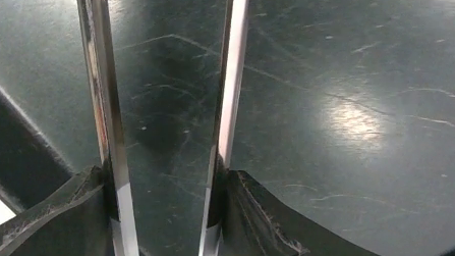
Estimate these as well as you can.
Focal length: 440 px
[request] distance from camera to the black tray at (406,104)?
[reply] 16.1 cm.
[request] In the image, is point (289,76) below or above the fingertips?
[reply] Above.
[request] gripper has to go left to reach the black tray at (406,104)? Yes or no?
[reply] No.
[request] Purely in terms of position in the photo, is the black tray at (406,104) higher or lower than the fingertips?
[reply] Higher.
